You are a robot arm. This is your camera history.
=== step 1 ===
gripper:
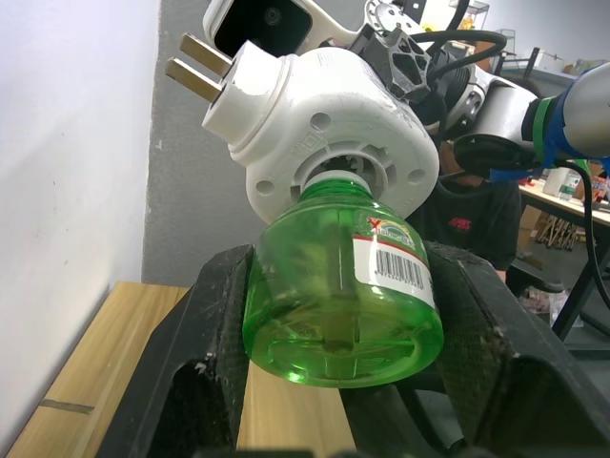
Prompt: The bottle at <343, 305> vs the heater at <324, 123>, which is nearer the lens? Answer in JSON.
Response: {"estimate": "bottle"}

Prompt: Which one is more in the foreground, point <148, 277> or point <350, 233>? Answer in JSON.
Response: {"estimate": "point <350, 233>"}

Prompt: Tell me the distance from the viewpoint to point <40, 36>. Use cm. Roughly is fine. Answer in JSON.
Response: {"estimate_cm": 29}

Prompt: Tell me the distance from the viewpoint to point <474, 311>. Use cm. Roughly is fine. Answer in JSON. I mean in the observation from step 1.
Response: {"estimate_cm": 7}

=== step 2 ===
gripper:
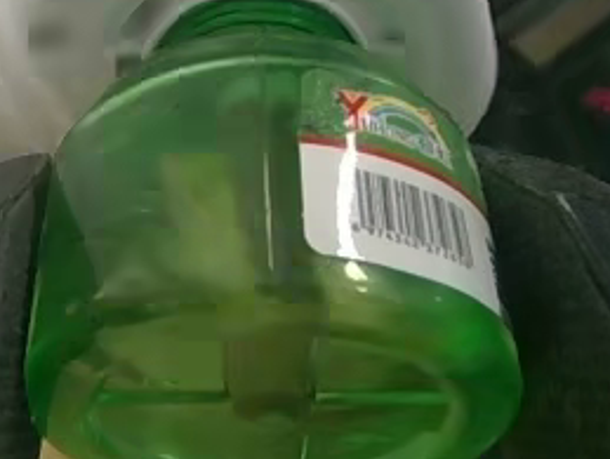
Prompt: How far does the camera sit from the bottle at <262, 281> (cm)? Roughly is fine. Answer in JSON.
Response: {"estimate_cm": 7}

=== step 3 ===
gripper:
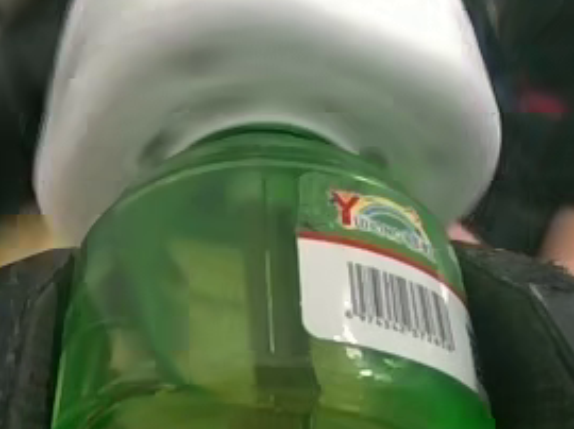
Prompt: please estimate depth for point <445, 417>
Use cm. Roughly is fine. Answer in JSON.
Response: {"estimate_cm": 7}

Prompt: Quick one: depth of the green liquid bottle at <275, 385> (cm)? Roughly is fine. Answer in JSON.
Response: {"estimate_cm": 6}

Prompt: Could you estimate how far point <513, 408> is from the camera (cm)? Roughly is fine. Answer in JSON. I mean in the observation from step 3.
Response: {"estimate_cm": 8}

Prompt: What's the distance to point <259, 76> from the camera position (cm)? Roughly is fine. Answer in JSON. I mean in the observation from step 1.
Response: {"estimate_cm": 10}

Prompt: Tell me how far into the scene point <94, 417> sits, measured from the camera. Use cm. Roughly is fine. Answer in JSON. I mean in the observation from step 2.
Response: {"estimate_cm": 8}

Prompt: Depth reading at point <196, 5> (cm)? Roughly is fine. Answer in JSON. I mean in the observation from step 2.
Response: {"estimate_cm": 9}

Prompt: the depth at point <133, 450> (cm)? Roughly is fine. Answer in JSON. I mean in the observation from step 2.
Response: {"estimate_cm": 8}

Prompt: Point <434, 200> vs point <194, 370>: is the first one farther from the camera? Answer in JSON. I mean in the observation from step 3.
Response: {"estimate": true}

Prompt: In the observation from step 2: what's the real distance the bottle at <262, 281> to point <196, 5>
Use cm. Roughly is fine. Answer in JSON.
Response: {"estimate_cm": 4}

